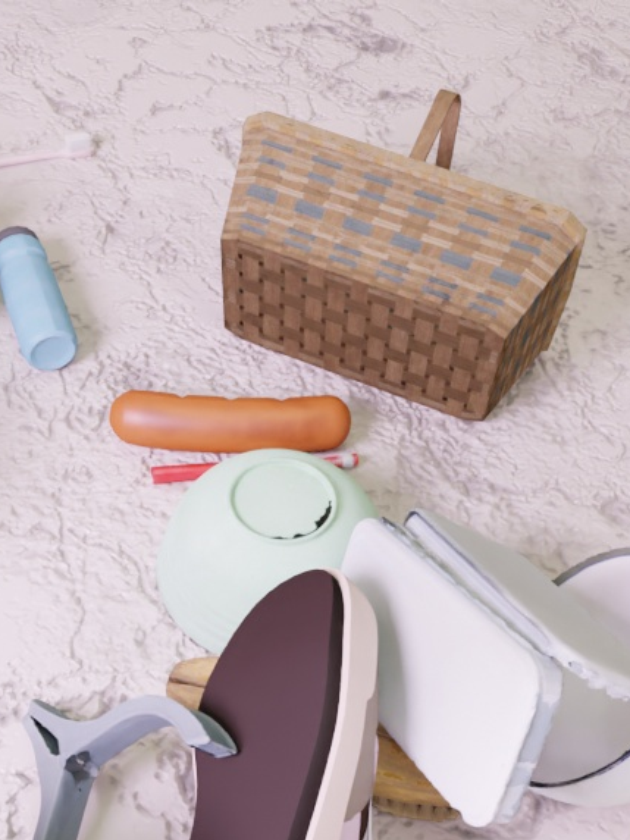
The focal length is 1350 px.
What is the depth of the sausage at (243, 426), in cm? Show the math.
Edge pixels: (108, 419), (350, 426)
Physical size across the view: about 16.4 cm
Apparent size = sqrt((350 - 108)^2 + (426 - 419)^2) = 242 px
Distance from the camera = focal length * physical size / apparent size = 1350 * 16.4 / 242 = 91.5 cm
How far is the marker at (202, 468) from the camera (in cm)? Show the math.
Edge pixels: (150, 476), (359, 460)
Physical size across the view: about 14.1 cm
Apparent size = sqrt((359 - 150)^2 + (476 - 460)^2) = 210 px
Distance from the camera = focal length * physical size / apparent size = 1350 * 14.1 / 210 = 90.6 cm
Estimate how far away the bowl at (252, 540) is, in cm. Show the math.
Edge pixels: (162, 602), (347, 471)
Physical size across the view: about 14.1 cm
Apparent size = sqrt((347 - 162)^2 + (602 - 471)^2) = 227 px
Distance from the camera = focal length * physical size / apparent size = 1350 * 14.1 / 227 = 83.9 cm
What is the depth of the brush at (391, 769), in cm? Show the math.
Edge pixels: (175, 666), (459, 816)
Physical size across the view: about 18.4 cm
Apparent size = sqrt((459 - 175)^2 + (816 - 666)^2) = 321 px
Distance from the camera = focal length * physical size / apparent size = 1350 * 18.4 / 321 = 77.4 cm
